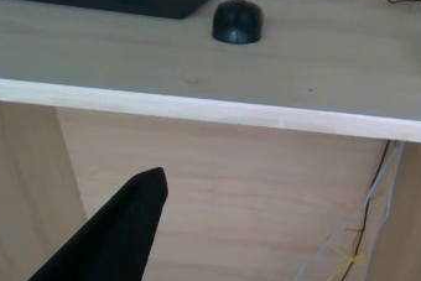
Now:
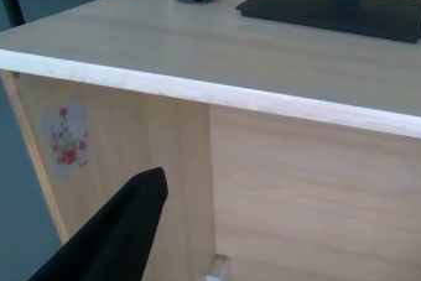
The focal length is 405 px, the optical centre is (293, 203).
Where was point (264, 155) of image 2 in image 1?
[122, 147]
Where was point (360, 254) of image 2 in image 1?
[241, 241]
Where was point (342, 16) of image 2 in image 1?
out of view
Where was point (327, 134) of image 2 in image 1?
[180, 122]
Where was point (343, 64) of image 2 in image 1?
[73, 42]
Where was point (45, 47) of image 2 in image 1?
out of view
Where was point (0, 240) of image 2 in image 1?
out of view
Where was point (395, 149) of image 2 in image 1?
[250, 132]
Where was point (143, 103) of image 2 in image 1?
out of view
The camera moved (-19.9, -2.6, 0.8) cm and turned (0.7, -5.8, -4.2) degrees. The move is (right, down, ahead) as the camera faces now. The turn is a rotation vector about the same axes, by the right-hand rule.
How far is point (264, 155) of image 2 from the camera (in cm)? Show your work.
Match in image 1: (122, 147)
Lens distortion: small
With the camera's turn undone = (122, 147) rotated by (-0.7, 5.8, 4.2) degrees = (173, 144)
Disparity in x = 173 − 264 = -91 px
Pixels from centre = 173 − 293 = -120 px
Depth = (focal length × move right − pixels from centre × move ahead) / disparity = (405 × (-19.9) − (-120) × 0.8) / (-91) = (-8059.5 − (-96)) / (-91) = -7963.5 / (-91) = 87.5 cm
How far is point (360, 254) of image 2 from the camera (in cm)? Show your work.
Match in image 1: (241, 241)
Lens distortion: small
With the camera's turn undone = (241, 241) rotated by (-0.7, 5.8, 4.2) degrees = (279, 243)
Disparity in x = 279 − 360 = -81 px
Pixels from centre = 279 − 293 = -14 px
Depth = (focal length × move right − pixels from centre × move ahead) / disparity = (405 × (-19.9) − (-14) × 0.8) / (-81) = (-8059.5 − (-11.2)) / (-81) = -8048.3 / (-81) = 99.4 cm
